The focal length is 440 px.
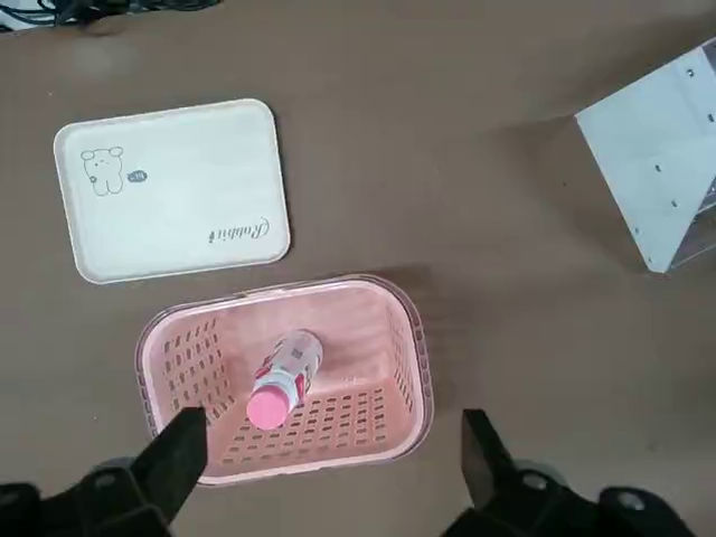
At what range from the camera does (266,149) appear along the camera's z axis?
0.586 metres

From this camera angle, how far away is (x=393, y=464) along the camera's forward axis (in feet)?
2.077

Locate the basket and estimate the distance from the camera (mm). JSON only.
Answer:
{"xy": [416, 337], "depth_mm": 434}

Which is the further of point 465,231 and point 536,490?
point 465,231

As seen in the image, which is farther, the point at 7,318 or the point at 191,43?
the point at 7,318

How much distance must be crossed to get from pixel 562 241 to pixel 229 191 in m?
0.461

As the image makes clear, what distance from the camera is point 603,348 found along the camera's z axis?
60.7 centimetres

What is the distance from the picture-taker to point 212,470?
18.68 inches

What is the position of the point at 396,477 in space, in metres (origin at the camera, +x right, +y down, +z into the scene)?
(0.054, 0.298, 0.635)

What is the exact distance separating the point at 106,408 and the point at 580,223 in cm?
72.7

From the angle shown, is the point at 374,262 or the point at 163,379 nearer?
the point at 163,379

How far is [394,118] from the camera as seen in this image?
0.583m

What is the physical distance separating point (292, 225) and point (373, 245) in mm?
115

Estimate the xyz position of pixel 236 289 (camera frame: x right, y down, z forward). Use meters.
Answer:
(-0.174, 0.020, 0.612)

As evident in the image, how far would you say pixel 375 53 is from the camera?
0.574 metres

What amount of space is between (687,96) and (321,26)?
1.404ft

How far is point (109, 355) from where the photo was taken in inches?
24.64

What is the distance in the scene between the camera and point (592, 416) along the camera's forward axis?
2.026 ft
